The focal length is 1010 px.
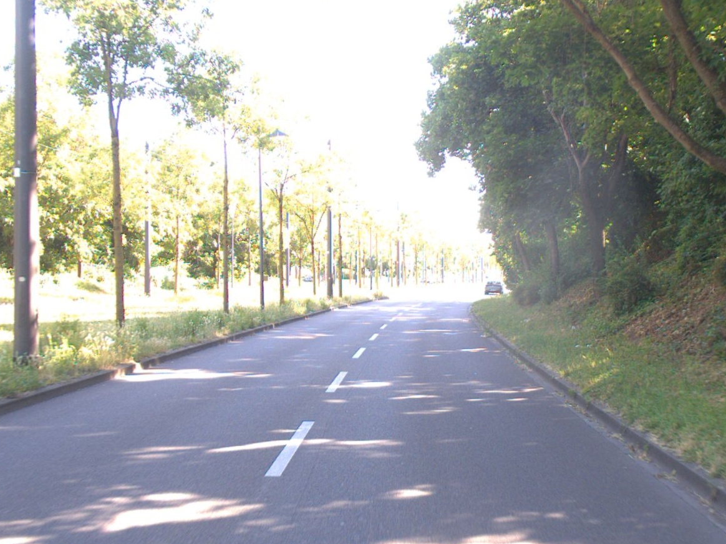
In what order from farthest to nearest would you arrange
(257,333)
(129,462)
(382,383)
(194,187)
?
1. (194,187)
2. (257,333)
3. (382,383)
4. (129,462)

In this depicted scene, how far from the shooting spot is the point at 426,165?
38.8 m

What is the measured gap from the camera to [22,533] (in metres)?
6.09

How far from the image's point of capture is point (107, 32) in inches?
717

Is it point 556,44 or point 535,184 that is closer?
point 556,44

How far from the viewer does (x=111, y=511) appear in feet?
22.2

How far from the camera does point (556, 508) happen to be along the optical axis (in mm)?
6879

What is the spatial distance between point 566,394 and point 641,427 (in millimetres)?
4142

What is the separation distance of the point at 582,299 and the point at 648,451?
1914cm

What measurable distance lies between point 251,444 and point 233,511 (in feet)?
8.75

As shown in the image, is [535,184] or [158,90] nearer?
[158,90]

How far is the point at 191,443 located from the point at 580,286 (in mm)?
23449

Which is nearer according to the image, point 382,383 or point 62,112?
point 382,383

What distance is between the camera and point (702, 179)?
66.4 ft

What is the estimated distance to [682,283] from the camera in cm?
1947

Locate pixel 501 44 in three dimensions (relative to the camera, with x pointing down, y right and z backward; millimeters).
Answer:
(-3194, 2038, -14757)

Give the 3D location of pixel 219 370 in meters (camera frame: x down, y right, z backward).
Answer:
(1.55, -2.36, -16.81)

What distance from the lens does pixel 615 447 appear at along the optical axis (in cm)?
941

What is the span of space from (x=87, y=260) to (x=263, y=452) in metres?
65.7

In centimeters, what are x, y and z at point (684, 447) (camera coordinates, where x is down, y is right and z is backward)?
(142, 273, -841)

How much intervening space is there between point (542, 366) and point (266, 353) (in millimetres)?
6508

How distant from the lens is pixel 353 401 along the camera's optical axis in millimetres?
12880

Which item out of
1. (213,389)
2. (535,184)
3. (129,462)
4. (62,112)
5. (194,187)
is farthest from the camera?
(194,187)
